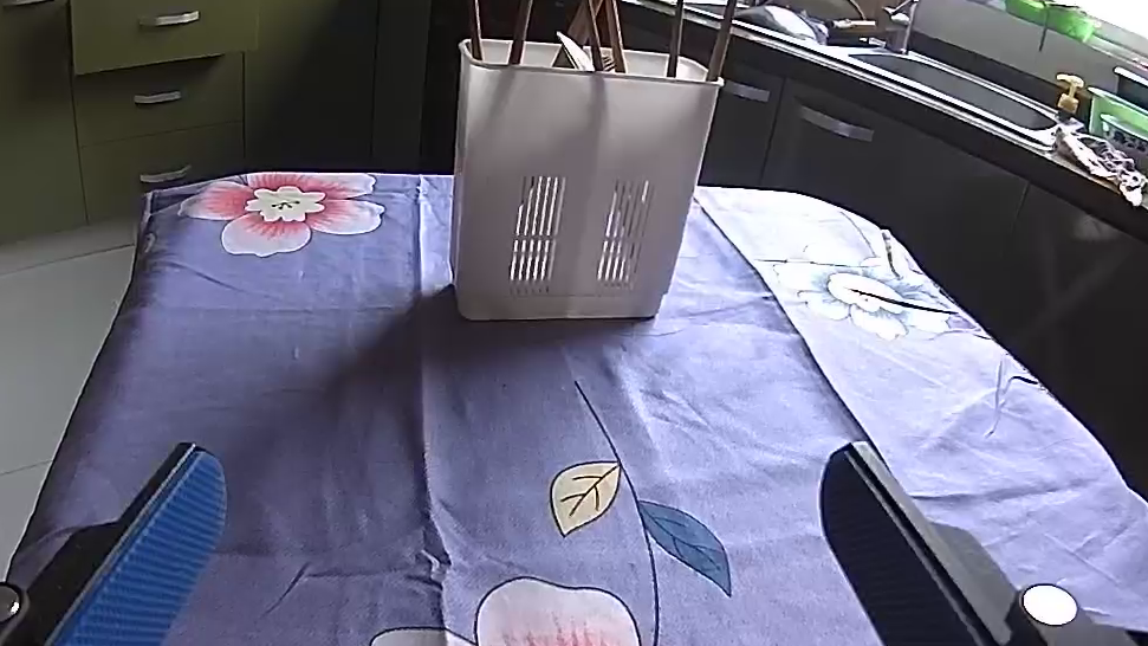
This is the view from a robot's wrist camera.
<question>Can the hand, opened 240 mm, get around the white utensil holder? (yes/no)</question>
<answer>yes</answer>
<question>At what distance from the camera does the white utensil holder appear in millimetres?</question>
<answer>398 mm</answer>
